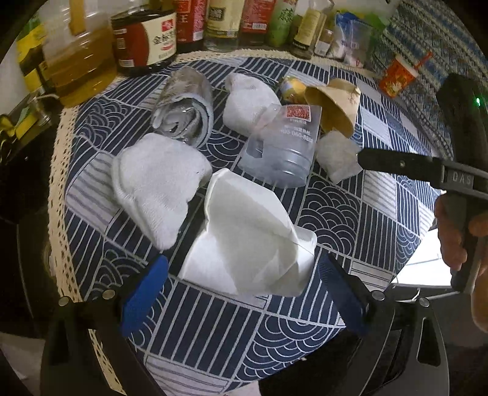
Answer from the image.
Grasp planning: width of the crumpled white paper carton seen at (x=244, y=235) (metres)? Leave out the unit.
0.077
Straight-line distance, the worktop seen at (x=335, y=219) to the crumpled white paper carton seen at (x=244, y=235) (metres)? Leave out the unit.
0.114
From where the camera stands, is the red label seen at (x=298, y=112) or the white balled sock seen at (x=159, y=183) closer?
white balled sock
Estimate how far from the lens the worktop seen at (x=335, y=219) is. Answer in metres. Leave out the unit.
0.180
